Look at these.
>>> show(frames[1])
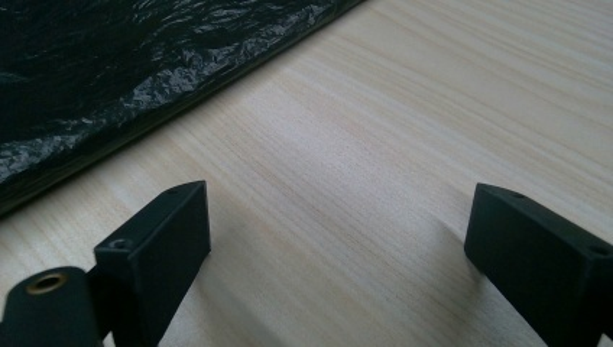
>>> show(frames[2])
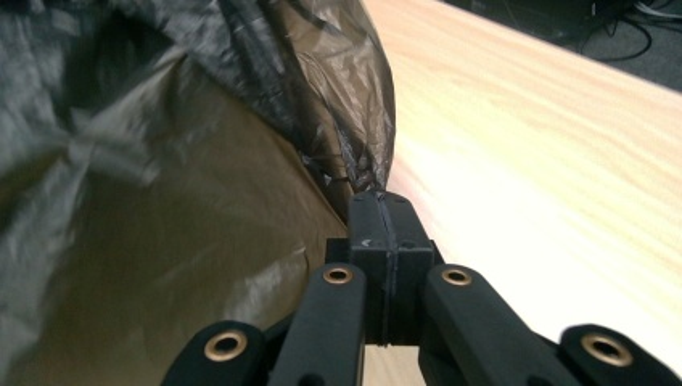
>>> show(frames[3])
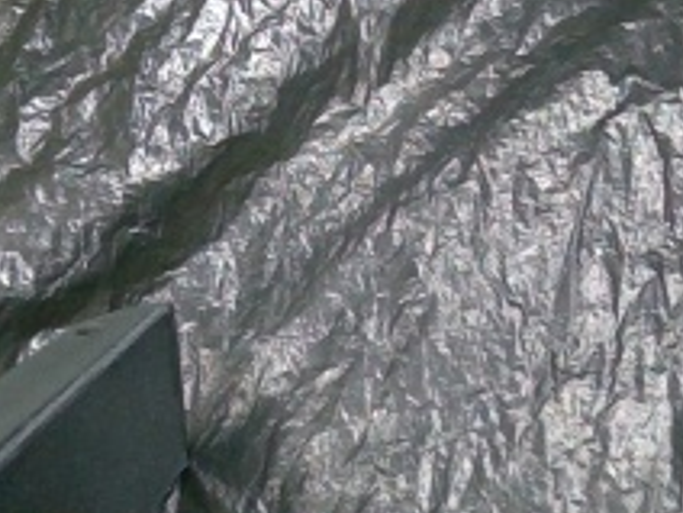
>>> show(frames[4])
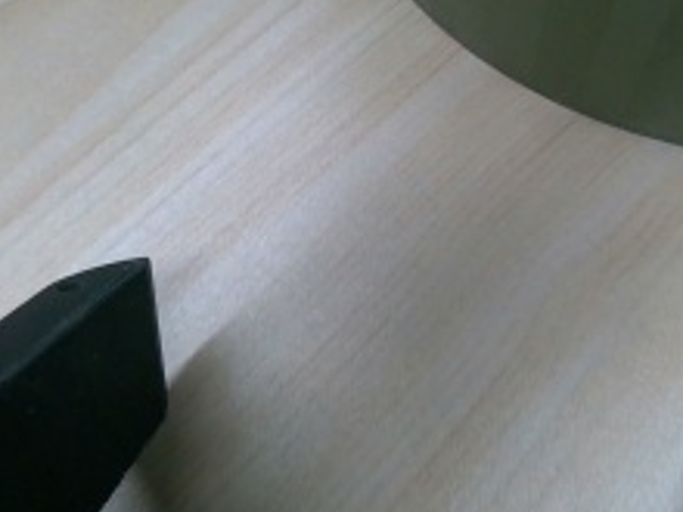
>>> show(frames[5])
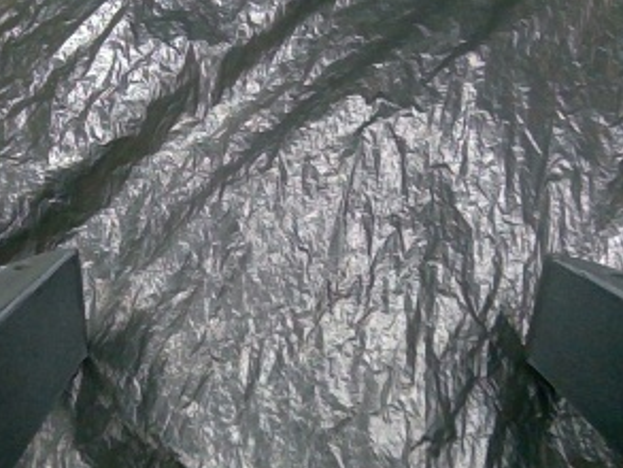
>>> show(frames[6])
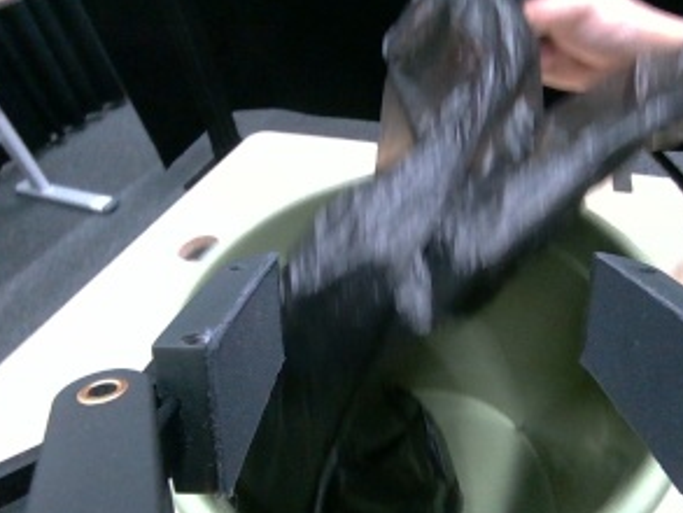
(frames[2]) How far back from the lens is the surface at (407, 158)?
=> around 313 mm
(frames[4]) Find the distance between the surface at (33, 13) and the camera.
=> around 135 mm
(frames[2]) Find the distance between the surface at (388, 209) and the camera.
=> around 108 mm
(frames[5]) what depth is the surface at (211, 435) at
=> around 101 mm
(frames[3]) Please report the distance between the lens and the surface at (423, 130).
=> around 134 mm
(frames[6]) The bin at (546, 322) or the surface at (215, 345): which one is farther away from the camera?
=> the bin at (546, 322)
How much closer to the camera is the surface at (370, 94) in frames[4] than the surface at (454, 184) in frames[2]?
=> 166 mm
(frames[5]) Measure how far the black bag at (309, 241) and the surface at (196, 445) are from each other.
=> around 57 mm
